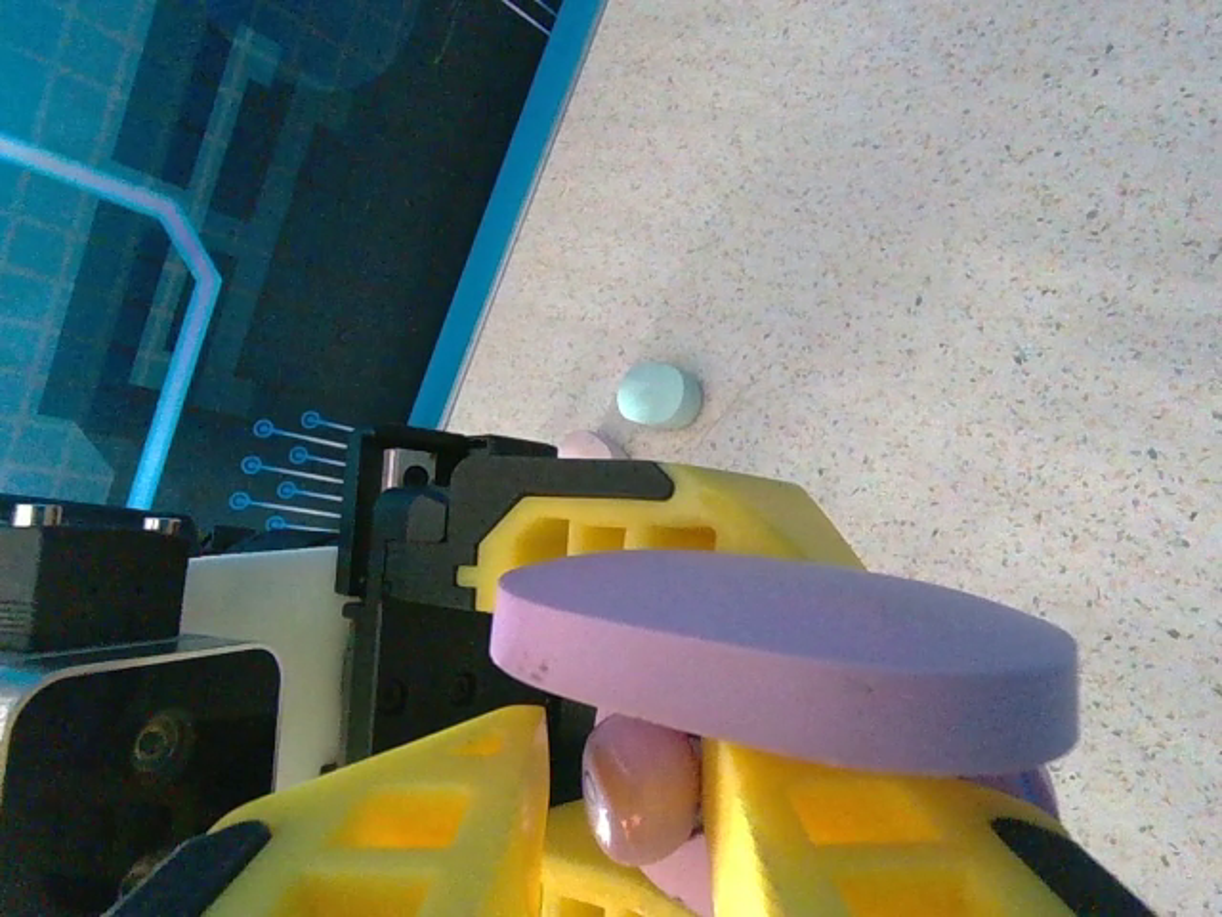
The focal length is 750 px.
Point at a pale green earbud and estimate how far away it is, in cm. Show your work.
Location: (659, 396)
Endpoints: (617, 388), (703, 402)
Span in pixels = sqrt((703 - 617)^2 + (402 - 388)^2) = 87 px
Real span ≈ 6.0 cm
Distance = focal length * real span / span in pixels = 750 * 6.0 / 87 = 51.7 cm
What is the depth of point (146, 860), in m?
0.096
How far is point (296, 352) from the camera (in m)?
0.686
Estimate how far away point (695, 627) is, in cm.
6.5
